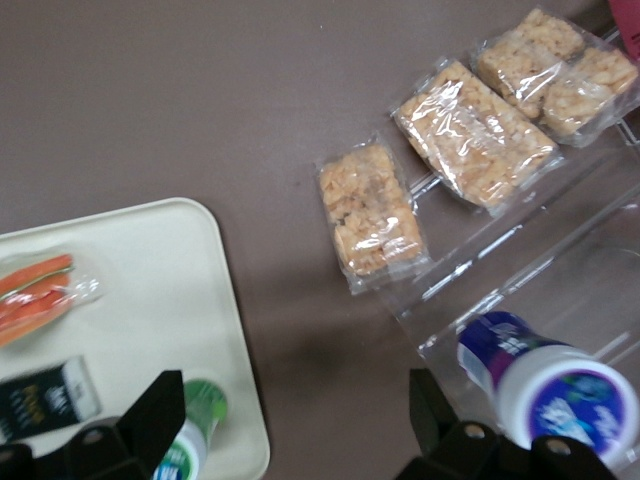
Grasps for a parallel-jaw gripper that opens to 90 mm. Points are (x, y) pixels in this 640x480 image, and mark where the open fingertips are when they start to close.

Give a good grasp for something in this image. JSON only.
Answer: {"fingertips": [[315, 224], [424, 194]]}

